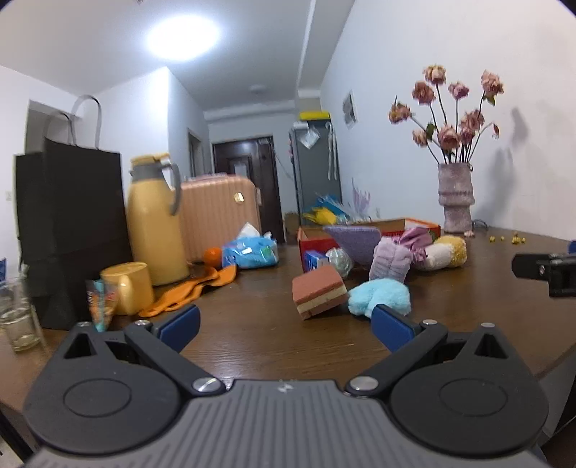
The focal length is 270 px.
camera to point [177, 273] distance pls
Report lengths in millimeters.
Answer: approximately 600 mm
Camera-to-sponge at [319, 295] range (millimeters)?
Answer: approximately 341 mm
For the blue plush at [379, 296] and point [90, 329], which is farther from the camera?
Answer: the blue plush at [379, 296]
